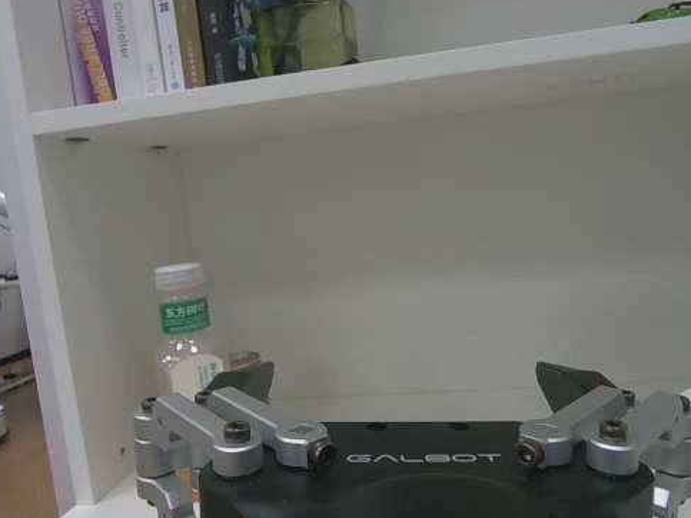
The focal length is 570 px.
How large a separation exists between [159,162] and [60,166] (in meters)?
0.166

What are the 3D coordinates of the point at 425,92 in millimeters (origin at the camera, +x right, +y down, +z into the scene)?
(67, -139, 462)

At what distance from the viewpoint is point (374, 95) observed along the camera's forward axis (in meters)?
0.453

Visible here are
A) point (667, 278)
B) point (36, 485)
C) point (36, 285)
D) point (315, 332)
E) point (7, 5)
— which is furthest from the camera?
point (36, 485)

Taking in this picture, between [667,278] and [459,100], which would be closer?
[459,100]

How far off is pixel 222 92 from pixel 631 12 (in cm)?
44.5

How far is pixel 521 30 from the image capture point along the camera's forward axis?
603mm

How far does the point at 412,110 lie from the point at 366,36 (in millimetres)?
132

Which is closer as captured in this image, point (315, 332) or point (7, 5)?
point (7, 5)

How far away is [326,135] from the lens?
0.662 meters

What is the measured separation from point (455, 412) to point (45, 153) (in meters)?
0.481

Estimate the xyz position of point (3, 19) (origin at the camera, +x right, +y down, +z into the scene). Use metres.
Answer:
(-0.279, -0.196, 0.468)

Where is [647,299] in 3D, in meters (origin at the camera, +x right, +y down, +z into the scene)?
(0.338, 0.046, 0.612)

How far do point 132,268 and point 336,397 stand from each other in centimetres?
28.7

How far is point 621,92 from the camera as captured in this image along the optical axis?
22.61 inches

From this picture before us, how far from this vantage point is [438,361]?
673 mm

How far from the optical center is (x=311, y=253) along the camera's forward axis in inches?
27.11

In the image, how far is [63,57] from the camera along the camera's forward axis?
1.715 feet

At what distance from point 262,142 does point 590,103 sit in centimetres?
37.7

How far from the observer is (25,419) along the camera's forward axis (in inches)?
121.29

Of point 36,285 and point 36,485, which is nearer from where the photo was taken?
point 36,285

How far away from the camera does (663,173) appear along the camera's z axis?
0.590m

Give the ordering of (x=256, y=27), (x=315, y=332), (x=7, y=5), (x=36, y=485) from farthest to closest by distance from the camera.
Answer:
1. (x=36, y=485)
2. (x=315, y=332)
3. (x=256, y=27)
4. (x=7, y=5)
